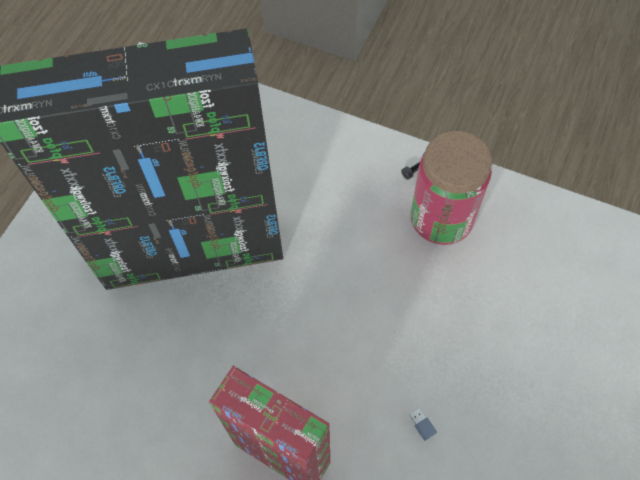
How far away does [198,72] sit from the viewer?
0.555m

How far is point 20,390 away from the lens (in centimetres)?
76.5

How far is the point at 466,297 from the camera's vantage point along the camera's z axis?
80.3 centimetres

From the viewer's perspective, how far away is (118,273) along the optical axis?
2.571ft

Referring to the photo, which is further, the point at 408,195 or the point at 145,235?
the point at 408,195

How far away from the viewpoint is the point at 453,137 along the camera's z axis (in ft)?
2.443

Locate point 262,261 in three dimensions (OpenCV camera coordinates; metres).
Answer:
(-0.065, 0.024, 0.822)

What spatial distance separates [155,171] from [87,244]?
0.458 feet

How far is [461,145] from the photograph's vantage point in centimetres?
74.0

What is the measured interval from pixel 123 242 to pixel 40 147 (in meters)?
0.175

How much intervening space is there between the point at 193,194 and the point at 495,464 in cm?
39.5

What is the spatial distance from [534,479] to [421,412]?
4.93 inches

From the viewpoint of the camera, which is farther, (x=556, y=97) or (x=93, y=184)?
(x=556, y=97)

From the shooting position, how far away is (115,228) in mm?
700

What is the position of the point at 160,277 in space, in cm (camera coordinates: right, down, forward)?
(-17.7, 4.2, 81.1)

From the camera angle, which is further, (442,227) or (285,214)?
(285,214)

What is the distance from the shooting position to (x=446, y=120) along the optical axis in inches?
75.47
